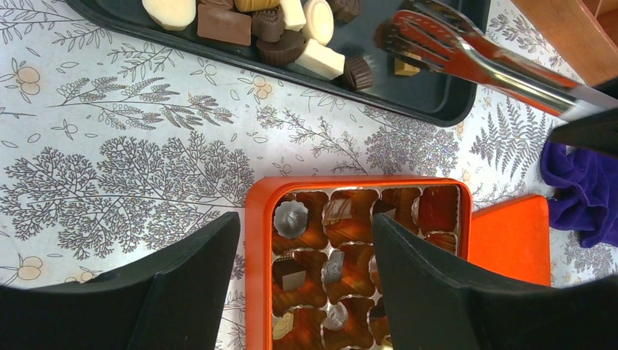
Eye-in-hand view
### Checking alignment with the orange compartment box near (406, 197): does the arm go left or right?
right

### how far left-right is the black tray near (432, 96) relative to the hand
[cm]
right: 12.5 cm

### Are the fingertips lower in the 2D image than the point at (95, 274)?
no

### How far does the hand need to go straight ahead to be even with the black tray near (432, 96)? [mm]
185 mm

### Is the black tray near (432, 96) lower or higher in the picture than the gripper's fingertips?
higher

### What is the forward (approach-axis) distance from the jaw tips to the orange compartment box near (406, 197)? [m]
0.078 m

